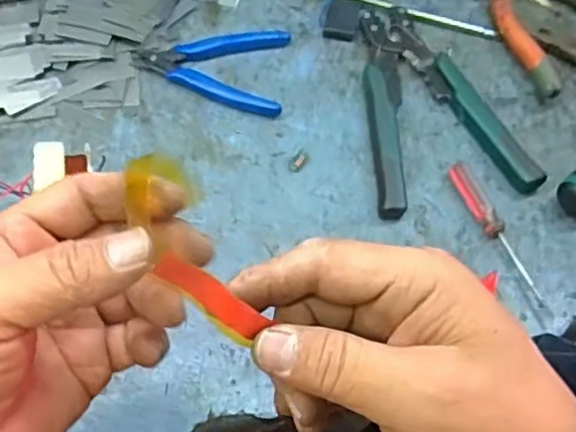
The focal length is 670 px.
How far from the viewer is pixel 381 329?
0.866 feet

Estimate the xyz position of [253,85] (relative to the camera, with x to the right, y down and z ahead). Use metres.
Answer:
(-0.029, -0.102, 0.533)

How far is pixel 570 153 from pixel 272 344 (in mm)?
357

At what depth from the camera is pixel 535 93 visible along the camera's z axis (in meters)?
0.55

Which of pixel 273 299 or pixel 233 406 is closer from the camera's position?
pixel 273 299

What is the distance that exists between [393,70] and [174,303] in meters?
0.34

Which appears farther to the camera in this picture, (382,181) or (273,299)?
(382,181)

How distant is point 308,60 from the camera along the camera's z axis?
21.65 inches

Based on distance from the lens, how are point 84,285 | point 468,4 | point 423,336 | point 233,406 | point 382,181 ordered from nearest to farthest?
point 84,285
point 423,336
point 233,406
point 382,181
point 468,4

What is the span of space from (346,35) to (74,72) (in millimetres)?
221

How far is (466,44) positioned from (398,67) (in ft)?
0.22

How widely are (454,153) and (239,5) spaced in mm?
219

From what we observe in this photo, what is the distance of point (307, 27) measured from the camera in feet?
1.87

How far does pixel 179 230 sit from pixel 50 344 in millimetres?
75

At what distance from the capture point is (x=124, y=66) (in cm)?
52.9

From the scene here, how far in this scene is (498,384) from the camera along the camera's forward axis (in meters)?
0.24

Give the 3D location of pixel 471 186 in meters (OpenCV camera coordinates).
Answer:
(0.122, -0.019, 0.490)

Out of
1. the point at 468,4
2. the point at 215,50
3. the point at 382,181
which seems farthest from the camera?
the point at 468,4

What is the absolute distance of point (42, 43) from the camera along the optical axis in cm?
52.5

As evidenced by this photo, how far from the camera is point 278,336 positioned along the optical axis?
25.2 centimetres

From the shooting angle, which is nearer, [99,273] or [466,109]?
[99,273]

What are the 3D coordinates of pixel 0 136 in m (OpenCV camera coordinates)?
(-0.220, -0.062, 0.486)

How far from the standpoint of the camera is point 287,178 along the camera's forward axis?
1.617 ft
